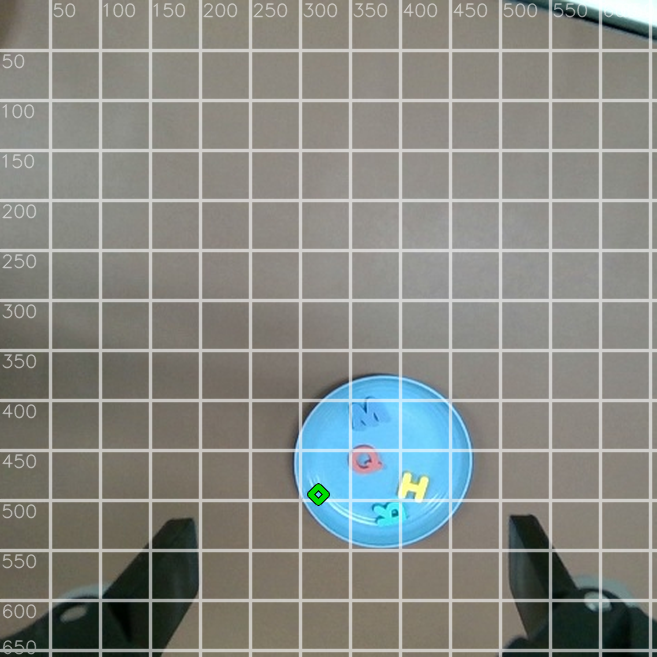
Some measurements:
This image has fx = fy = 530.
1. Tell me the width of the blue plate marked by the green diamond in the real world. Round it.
Around 8 inches
